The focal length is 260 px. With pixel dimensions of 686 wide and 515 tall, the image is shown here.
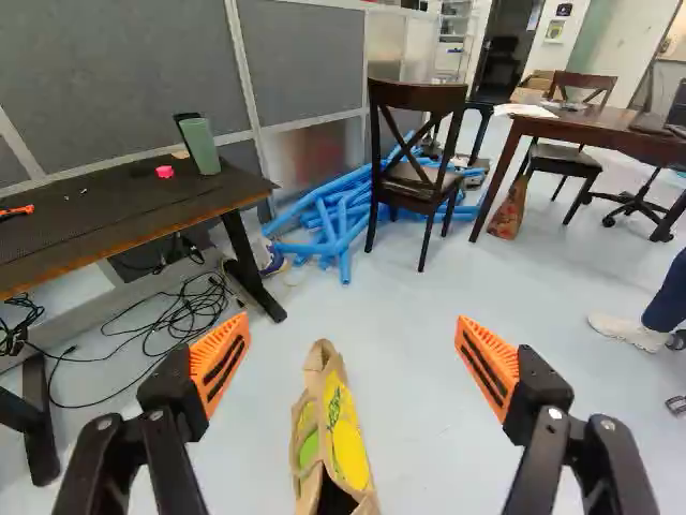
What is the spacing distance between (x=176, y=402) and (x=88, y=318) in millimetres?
1590

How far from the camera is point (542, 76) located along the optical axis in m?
5.107

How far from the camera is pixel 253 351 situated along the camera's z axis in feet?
3.614

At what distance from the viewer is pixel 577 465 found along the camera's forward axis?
0.103 meters

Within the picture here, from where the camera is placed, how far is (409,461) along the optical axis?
81.6cm

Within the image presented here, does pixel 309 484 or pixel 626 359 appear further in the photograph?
pixel 626 359

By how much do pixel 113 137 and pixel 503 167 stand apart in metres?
1.812

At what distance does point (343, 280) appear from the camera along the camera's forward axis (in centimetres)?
139.6

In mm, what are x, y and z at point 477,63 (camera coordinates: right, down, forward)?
(2866, -4754, 5841)

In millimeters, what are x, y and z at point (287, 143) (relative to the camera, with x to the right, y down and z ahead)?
(-396, -741, 1511)

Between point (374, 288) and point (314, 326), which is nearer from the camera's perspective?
point (314, 326)

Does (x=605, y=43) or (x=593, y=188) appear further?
(x=605, y=43)

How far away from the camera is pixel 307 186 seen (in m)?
1.758

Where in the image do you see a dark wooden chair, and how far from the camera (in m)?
(418,96), 0.842 m

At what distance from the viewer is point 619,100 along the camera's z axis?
16.221ft

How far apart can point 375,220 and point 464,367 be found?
0.892 m

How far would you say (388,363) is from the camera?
1.070 meters

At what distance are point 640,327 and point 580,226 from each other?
104.1 centimetres
